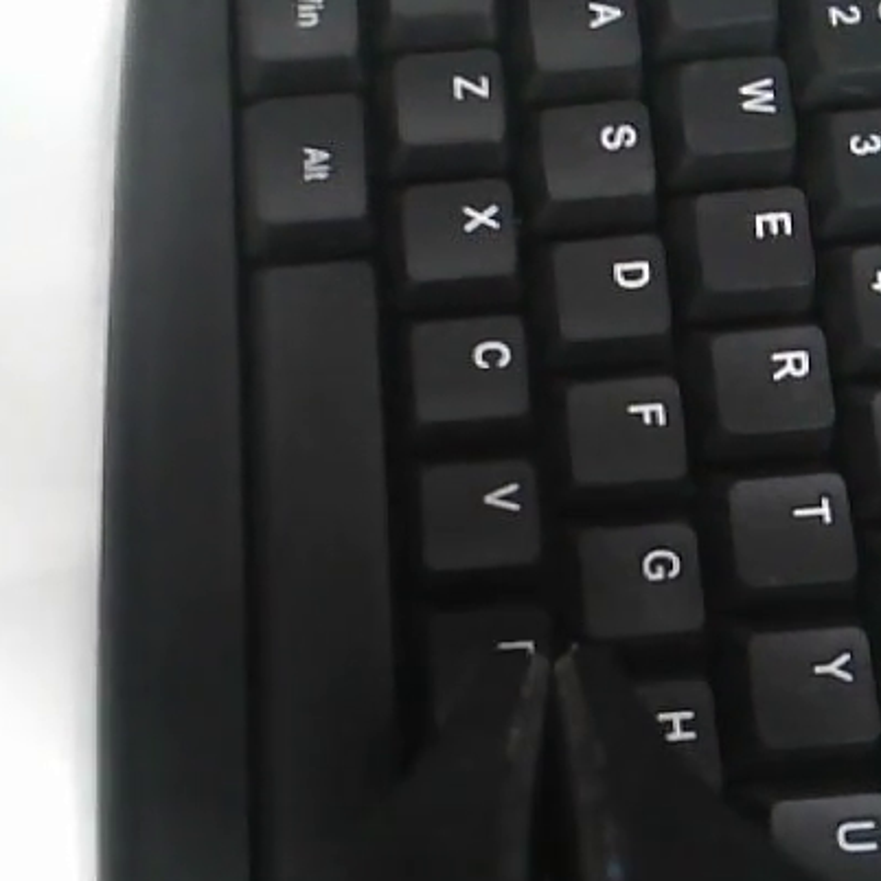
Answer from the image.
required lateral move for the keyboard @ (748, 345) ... right
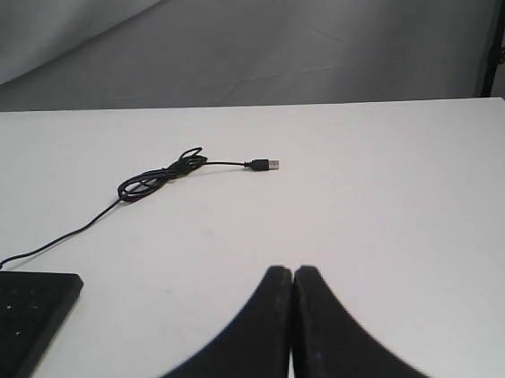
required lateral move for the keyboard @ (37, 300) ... left
